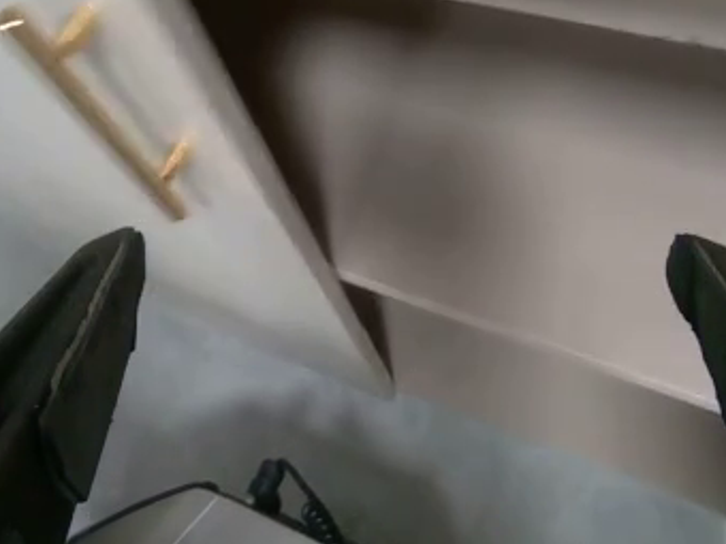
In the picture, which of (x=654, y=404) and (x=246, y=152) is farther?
(x=654, y=404)

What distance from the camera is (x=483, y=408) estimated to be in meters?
0.750

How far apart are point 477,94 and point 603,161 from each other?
115 millimetres

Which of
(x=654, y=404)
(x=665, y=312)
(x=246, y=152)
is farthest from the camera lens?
(x=654, y=404)

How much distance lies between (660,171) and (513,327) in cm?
16.6

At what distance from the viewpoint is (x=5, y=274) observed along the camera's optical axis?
0.747 m

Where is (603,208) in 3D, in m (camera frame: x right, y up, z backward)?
(0.179, 0.048, -0.523)

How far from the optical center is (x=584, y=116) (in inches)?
21.87

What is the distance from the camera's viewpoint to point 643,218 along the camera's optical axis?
512 mm

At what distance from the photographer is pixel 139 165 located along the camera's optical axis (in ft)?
1.053

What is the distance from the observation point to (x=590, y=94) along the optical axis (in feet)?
1.840

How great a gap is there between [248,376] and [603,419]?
1.528 feet

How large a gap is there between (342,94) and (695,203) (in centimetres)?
29.1

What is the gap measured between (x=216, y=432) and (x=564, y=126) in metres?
0.620

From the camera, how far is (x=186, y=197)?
410 millimetres

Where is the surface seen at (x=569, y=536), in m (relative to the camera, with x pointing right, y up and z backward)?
(0.230, -0.294, -0.781)

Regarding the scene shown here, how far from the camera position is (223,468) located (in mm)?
923

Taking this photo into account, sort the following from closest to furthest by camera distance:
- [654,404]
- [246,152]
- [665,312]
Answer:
1. [246,152]
2. [665,312]
3. [654,404]

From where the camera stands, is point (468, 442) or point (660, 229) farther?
point (468, 442)

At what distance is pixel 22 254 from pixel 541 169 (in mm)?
550

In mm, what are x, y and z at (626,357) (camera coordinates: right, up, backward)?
(177, -57, -470)

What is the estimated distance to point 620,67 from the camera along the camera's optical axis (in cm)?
56.9

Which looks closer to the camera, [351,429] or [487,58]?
[487,58]
